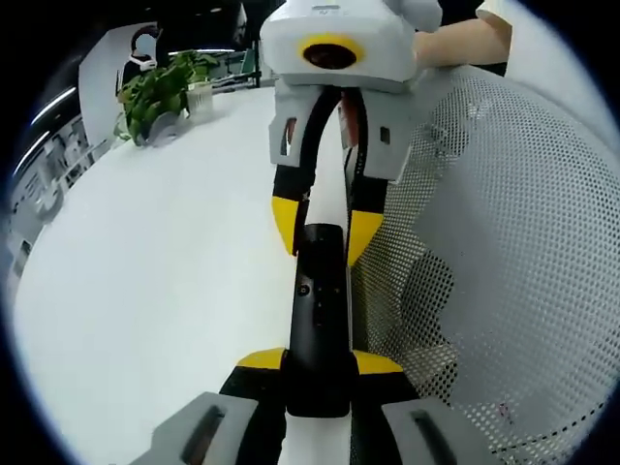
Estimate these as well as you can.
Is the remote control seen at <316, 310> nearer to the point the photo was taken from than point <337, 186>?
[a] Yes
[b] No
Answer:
a
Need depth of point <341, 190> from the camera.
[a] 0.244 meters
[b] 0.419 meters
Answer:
a
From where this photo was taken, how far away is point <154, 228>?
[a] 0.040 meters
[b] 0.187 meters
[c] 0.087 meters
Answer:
b
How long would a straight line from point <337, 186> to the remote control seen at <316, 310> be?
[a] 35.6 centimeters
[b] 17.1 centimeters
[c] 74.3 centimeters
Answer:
b
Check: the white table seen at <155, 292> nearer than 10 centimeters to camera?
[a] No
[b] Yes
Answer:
a
